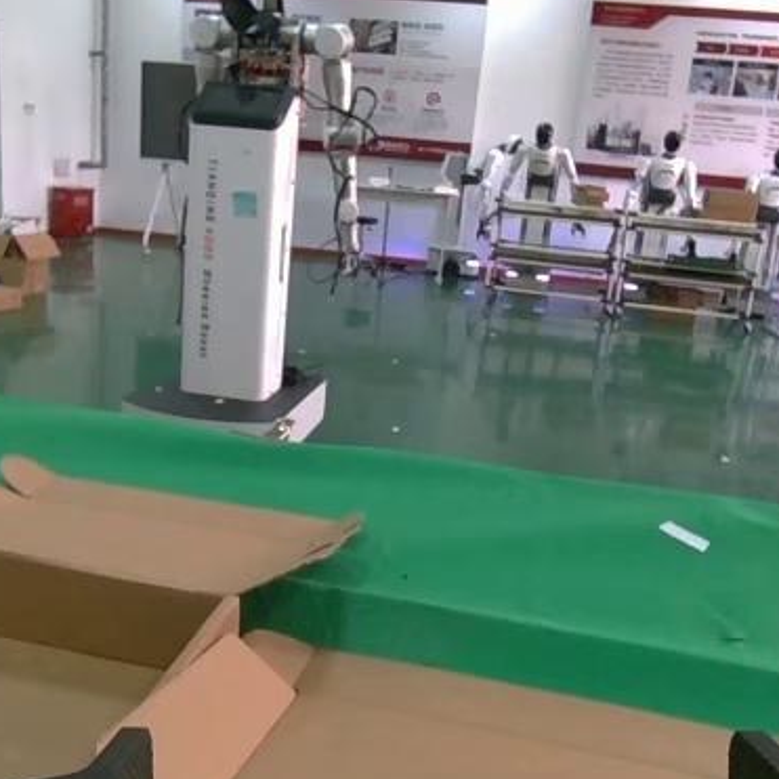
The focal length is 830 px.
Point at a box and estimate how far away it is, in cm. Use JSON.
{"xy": [725, 204], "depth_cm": 564.3}
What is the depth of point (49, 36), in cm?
637.9
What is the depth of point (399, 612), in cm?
51.2
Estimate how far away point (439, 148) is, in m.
6.509
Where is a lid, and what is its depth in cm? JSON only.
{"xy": [190, 544], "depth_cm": 57.3}
